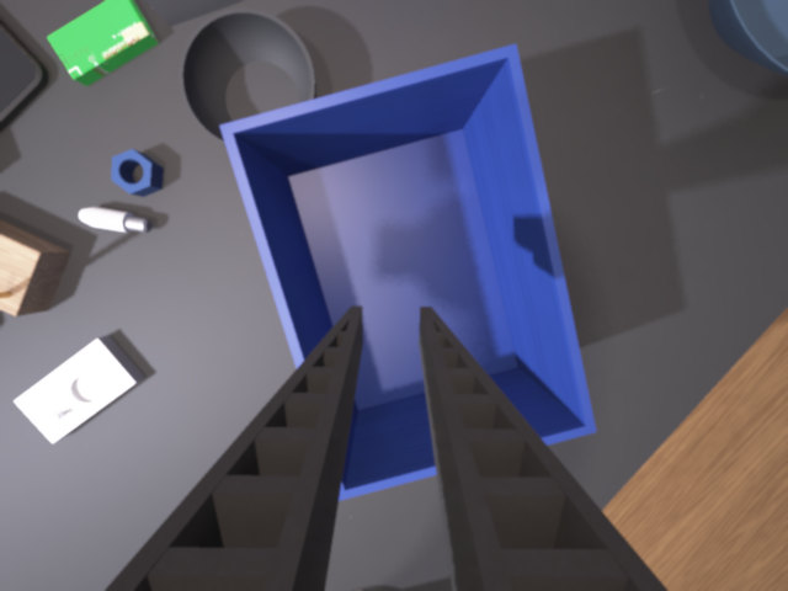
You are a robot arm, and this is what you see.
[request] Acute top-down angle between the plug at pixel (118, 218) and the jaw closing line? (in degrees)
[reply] 9°
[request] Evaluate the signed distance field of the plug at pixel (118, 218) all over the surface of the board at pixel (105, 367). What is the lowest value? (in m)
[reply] 0.08 m
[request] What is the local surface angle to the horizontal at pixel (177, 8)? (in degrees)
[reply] 90°
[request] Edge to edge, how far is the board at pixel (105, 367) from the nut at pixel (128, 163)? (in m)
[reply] 0.11 m
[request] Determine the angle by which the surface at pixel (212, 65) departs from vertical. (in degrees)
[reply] 34°
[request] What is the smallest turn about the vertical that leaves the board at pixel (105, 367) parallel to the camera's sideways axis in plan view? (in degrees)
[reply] 36°
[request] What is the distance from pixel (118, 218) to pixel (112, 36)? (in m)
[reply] 0.12 m
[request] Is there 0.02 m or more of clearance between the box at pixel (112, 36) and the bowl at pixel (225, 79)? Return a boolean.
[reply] true
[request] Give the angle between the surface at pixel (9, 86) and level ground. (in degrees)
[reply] 0°
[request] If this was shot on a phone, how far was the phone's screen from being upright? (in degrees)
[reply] 83°
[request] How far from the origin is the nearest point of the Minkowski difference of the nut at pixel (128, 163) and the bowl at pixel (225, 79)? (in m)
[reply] 0.05 m
